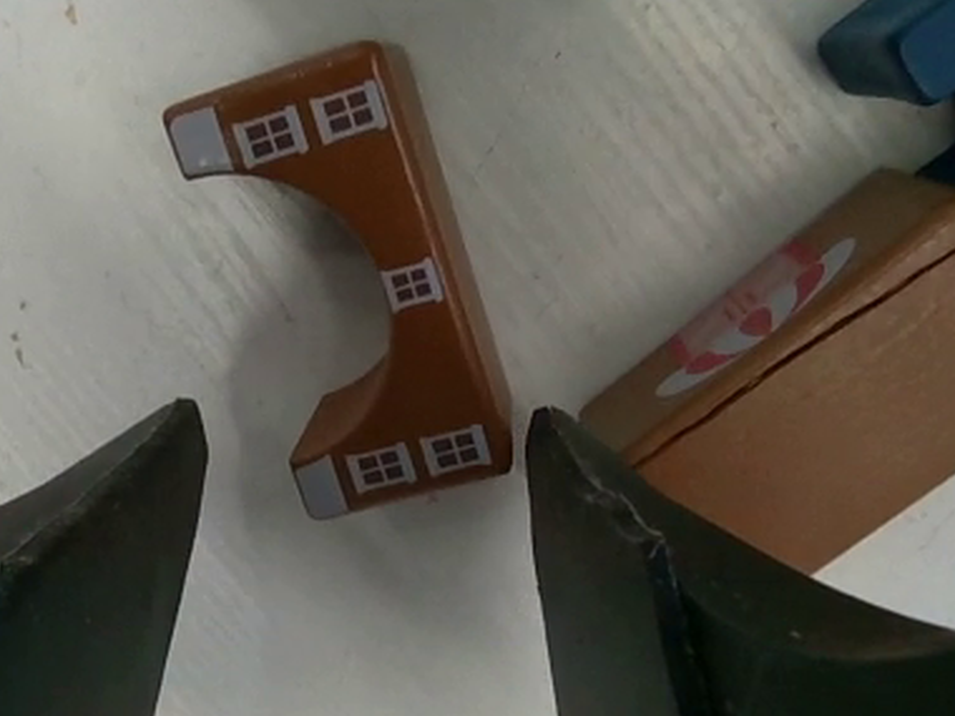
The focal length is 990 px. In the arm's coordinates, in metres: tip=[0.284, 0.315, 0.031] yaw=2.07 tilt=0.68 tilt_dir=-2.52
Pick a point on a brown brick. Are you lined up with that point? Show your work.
Brown brick: pixel (830, 393)
Where the gripper would land if lowered vertically: (363, 428)
Gap right in the image ≈ 0.062 m
Gap up in the image ≈ 0.013 m
Image right, in the arm's axes = (cos(yaw), sin(yaw)) = (cos(2.07), sin(2.07)) = (-0.479, 0.878)
Image up, in the arm's axes = (-sin(yaw), cos(yaw)) = (-0.878, -0.479)
Move = gap right * image right + gap up * image up = 0.062 * (-0.479, 0.878) + 0.013 * (-0.878, -0.479) = (-0.041, 0.048) m
Target = tip + move = (0.284, 0.315) + (-0.041, 0.048) = (0.243, 0.363) m
Distance to move = sqrt((-0.041)^2 + 0.048^2) = 0.063 m
Lined up (within 0.02 m)? 0.063 >= 0.02, so no
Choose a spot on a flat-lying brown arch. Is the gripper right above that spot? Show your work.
Flat-lying brown arch: pixel (441, 335)
Where the gripper would land if lowered vertically: (363, 428)
Gap right in the image ≈ 0.013 m
Gap up in the image ≈ 0.019 m
Image right, in the arm's axes = (cos(yaw), sin(yaw)) = (cos(2.07), sin(2.07)) = (-0.479, 0.878)
Image up, in the arm's axes = (-sin(yaw), cos(yaw)) = (-0.878, -0.479)
Move = gap right * image right + gap up * image up = 0.013 * (-0.479, 0.878) + 0.019 * (-0.878, -0.479) = (-0.023, 0.002) m
Target = tip + move = (0.284, 0.315) + (-0.023, 0.002) = (0.261, 0.317) m
Distance to move = sqrt((-0.023)^2 + 0.002^2) = 0.023 m
Lined up (within 0.02 m)? 0.023 >= 0.02, so no
